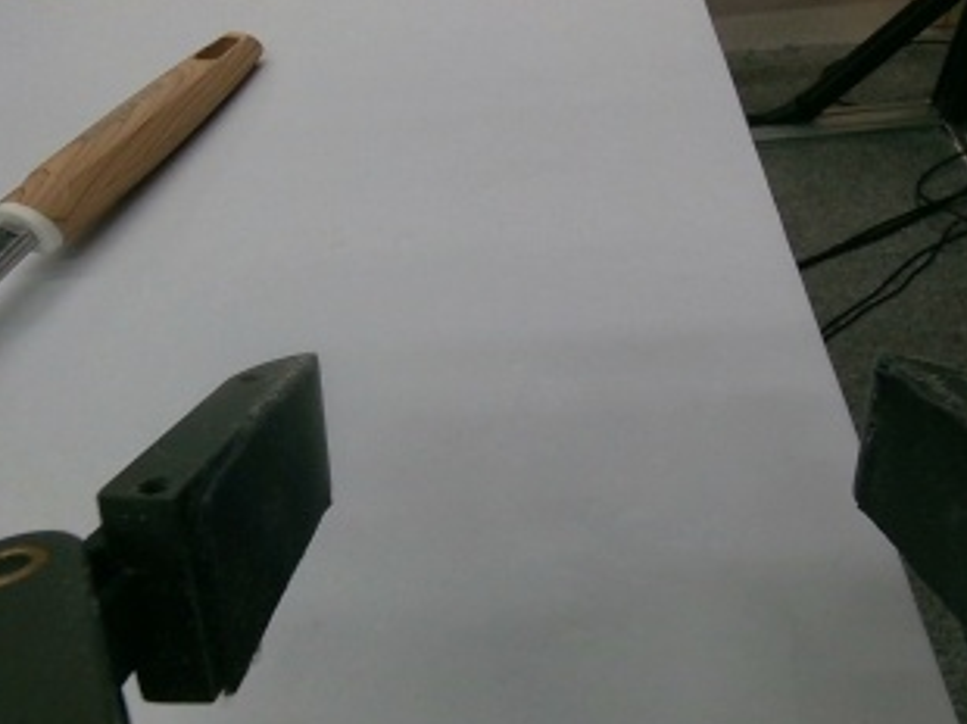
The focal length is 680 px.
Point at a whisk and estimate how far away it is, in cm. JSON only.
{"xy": [70, 191], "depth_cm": 20.2}
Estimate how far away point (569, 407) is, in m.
0.15
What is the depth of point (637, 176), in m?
0.20
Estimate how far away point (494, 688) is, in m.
0.12
